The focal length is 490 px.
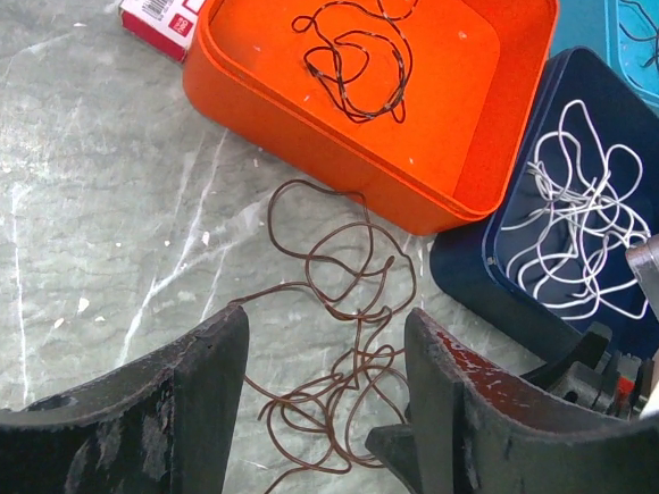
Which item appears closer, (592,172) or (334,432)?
(334,432)

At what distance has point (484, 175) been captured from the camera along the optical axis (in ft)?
0.993

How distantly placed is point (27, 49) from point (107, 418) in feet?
0.803

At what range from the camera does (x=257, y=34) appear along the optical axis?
0.292m

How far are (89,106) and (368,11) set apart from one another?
186 mm

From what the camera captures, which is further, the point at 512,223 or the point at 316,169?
the point at 512,223

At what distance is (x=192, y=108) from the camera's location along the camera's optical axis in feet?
0.895

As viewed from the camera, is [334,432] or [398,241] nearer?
[334,432]

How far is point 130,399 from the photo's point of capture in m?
0.078

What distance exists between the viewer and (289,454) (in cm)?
26.4

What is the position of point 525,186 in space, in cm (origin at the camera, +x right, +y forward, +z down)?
(14.4, 35.6, -4.4)

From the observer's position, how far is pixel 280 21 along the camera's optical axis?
299mm

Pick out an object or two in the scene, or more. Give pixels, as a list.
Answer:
- black cable (650, 39)
- white cable (582, 224)
- dark cable (353, 49)

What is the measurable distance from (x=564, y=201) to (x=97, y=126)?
32.0 cm

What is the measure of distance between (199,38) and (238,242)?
0.104 meters

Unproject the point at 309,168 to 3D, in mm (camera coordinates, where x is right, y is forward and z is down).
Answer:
(-11, 285, -45)

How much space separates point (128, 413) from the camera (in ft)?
0.233

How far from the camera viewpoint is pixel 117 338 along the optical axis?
241 mm
